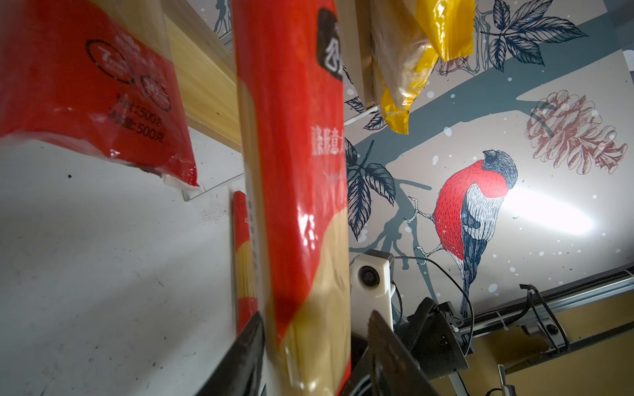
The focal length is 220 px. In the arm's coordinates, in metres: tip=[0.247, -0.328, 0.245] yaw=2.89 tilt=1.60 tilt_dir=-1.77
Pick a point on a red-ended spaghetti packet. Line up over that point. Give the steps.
Red-ended spaghetti packet: pixel (91, 96)
Spot straight below the gripper: (313, 321)
Error right in the picture ≈ -0.119 m
Error up in the picture ≈ 0.042 m
Picture right, in the arm's axes = (cos(yaw), sin(yaw)) = (cos(2.89), sin(2.89)) = (-0.969, 0.249)
Picture up, in the arm's axes = (-sin(yaw), cos(yaw)) = (-0.249, -0.969)
Move = error right × picture right + error up × picture up = -0.119 × (-0.969, 0.249) + 0.042 × (-0.249, -0.969) = (0.105, -0.070) m
New position = tip + move = (0.247, -0.328) + (0.105, -0.070) = (0.352, -0.398) m
Length of the move = √(0.105² + (-0.070)²) = 0.126 m
Already lined up (within 0.02 m)? 0.126 ≥ 0.02, so no
